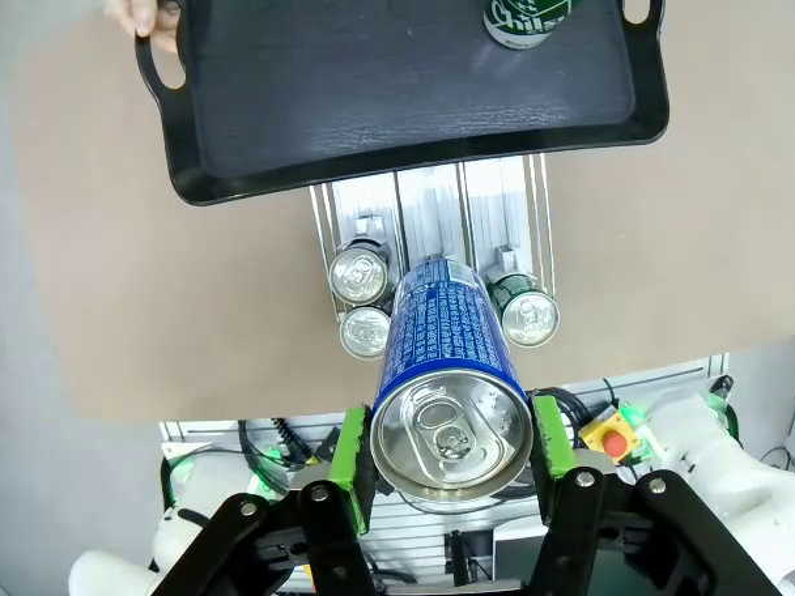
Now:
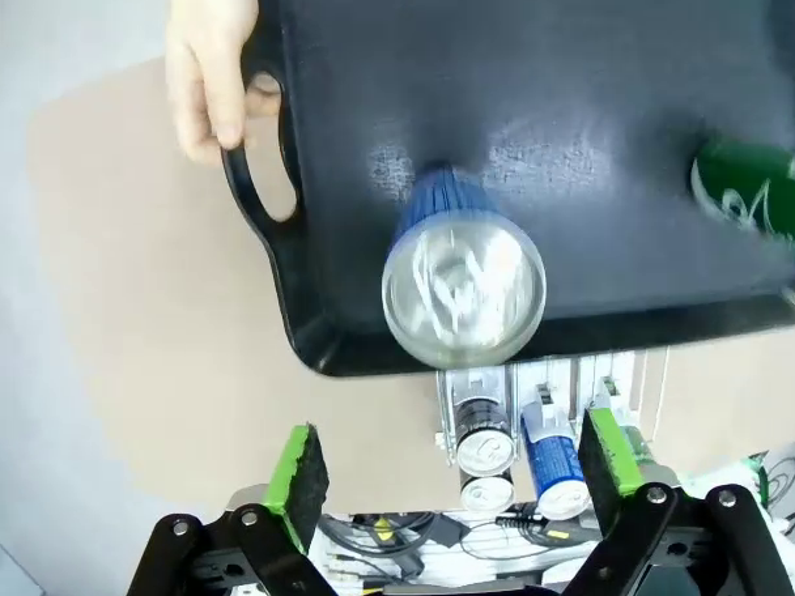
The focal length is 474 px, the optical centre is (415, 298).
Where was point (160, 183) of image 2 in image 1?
[112, 94]
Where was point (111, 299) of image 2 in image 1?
[64, 203]
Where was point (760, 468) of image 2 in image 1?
[726, 404]
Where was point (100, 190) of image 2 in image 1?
[65, 107]
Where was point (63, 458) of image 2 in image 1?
[39, 464]
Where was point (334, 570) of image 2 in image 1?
hidden
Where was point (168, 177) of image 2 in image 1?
[118, 88]
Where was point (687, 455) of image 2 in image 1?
[618, 349]
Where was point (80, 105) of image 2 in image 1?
[58, 42]
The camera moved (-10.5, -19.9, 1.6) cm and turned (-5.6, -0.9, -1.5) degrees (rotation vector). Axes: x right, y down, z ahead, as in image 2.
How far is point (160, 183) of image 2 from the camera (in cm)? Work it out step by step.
Match in image 1: (112, 94)
Lens distortion: too large to triangulate
Depth by eye ≈ 44.8 cm
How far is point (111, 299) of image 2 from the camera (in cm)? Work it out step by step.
Match in image 1: (64, 203)
Lens distortion: too large to triangulate
Depth by eye ≈ 50.1 cm
